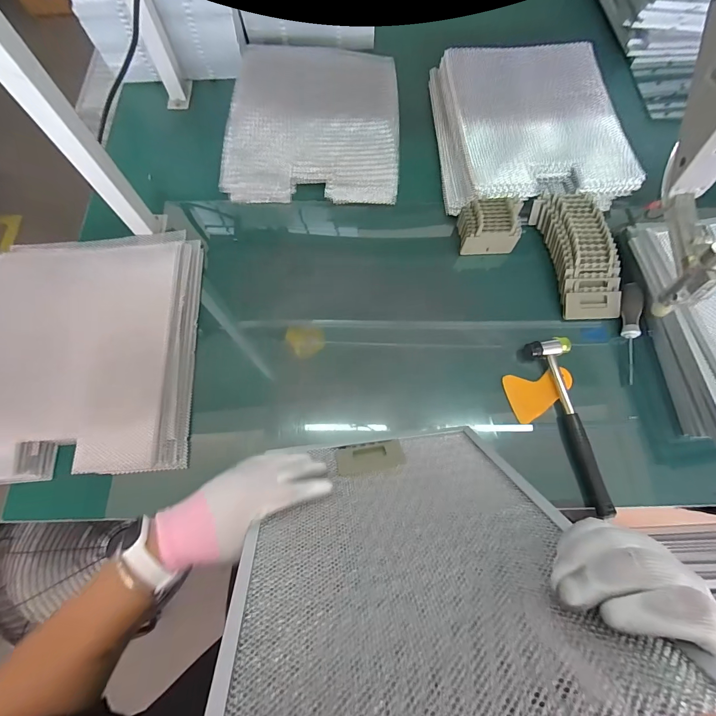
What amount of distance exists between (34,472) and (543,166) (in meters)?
0.868

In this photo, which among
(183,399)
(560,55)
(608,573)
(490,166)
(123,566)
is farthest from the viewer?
(560,55)

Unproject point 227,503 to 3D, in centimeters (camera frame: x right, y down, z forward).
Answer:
(-13.3, 14.8, 35.3)

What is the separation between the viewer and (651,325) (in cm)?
53.1

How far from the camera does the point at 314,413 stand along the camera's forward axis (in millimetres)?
1141

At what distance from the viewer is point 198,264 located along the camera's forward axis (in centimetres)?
55.4

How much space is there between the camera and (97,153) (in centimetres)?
44.1

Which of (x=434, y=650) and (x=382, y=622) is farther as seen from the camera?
(x=382, y=622)

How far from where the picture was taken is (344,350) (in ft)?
3.451

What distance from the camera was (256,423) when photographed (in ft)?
3.564

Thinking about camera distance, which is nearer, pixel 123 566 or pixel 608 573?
pixel 608 573

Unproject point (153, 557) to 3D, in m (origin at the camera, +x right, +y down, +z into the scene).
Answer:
(-0.187, 0.182, 0.318)

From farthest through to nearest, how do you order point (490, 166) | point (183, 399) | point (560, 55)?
point (560, 55) → point (490, 166) → point (183, 399)

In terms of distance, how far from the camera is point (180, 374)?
49.0 cm

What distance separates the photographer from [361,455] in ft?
1.481

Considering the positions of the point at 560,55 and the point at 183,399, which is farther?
the point at 560,55

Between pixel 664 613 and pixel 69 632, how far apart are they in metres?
0.422

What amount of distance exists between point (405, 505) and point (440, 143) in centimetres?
62.2

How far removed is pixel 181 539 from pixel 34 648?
12.1 cm

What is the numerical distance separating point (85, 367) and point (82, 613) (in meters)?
0.316

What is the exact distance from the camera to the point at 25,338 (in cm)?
47.5

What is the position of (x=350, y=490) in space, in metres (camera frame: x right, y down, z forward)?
(-0.008, 0.149, 0.393)

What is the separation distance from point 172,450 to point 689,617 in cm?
50.0
